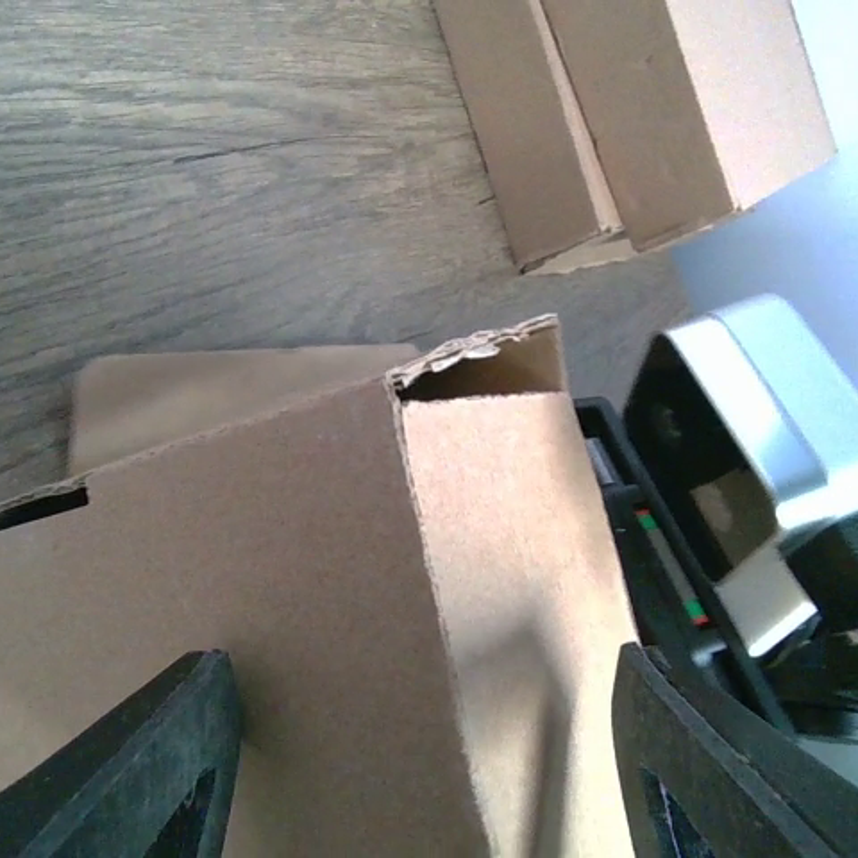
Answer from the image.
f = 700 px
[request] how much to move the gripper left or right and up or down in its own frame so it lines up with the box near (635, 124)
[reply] right 11.4 cm / up 6.6 cm
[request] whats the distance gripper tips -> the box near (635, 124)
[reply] about 36.4 cm
